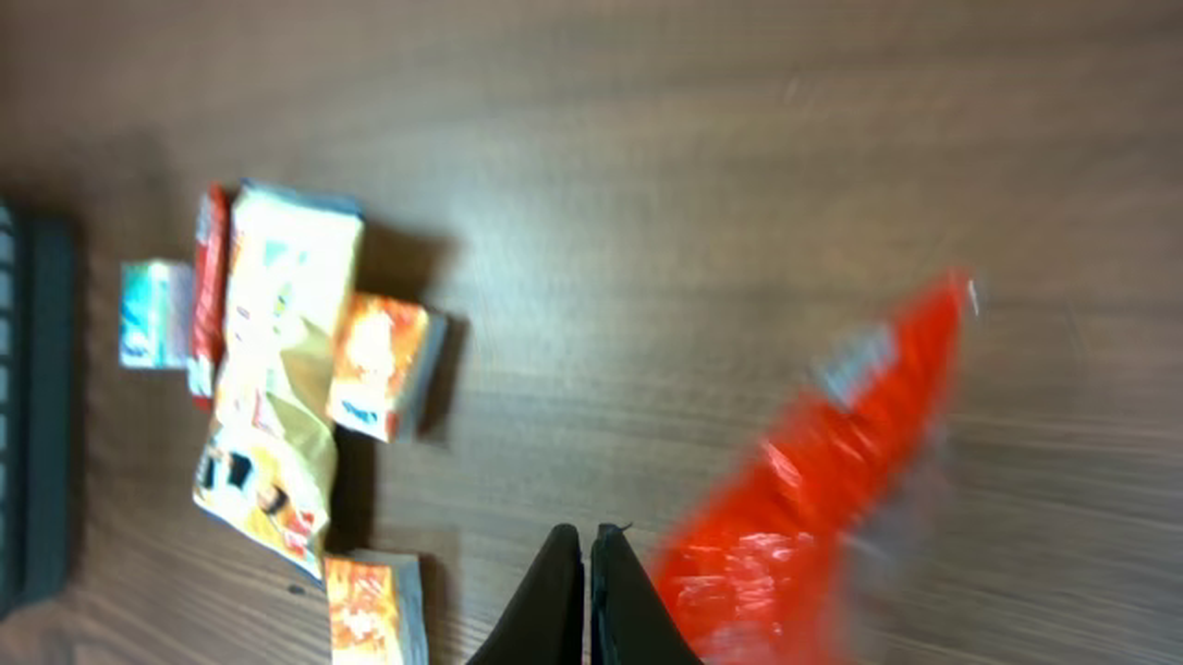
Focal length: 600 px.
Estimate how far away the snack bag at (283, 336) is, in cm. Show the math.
Physical span ≈ 20.5 cm
Edge pixels: (256, 540), (303, 196)
Span in pixels = sqrt((303 - 256)^2 + (540 - 196)^2) = 347 px
Depth = focal length * physical span / span in pixels = 600 * 20.5 / 347 = 35.4 cm
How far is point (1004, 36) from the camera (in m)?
0.23
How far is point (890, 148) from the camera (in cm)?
25.0
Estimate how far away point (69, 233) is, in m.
0.50
